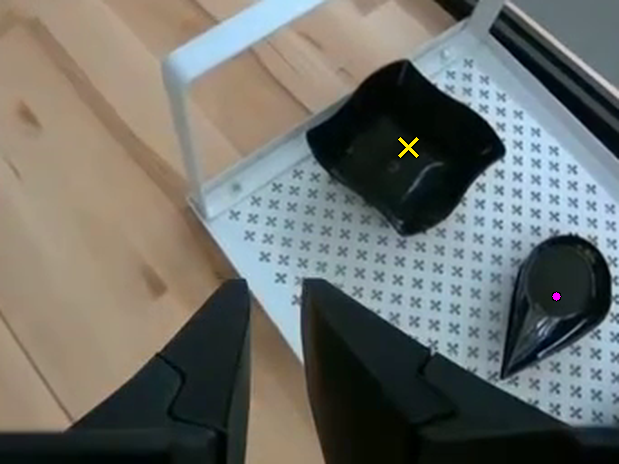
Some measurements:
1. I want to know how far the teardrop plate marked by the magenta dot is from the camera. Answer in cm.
roughly 32.6 centimeters
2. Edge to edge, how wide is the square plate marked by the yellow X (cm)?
roughly 8.9 centimeters
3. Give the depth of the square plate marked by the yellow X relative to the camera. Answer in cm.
roughly 37.2 centimeters
